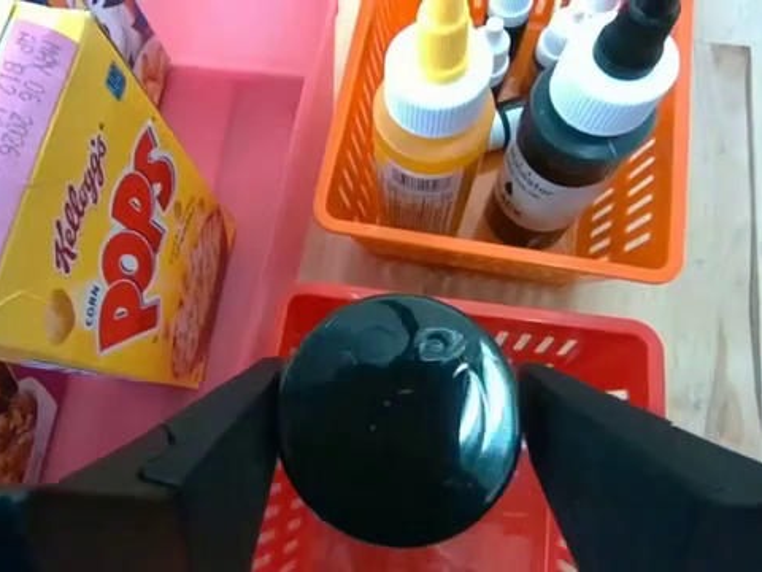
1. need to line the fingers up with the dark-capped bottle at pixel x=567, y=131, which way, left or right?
Right!
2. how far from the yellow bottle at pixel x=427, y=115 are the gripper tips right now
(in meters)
It's 0.067 m.
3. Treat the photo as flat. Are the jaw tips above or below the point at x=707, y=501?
The jaw tips appear above the point at x=707, y=501 in the photo.
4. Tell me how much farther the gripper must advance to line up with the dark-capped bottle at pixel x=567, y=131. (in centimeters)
5.0 cm or so.
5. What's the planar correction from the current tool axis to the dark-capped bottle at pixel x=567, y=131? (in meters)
Move 0.047 m to the right and 0.049 m up.
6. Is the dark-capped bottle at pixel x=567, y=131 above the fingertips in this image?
Yes.
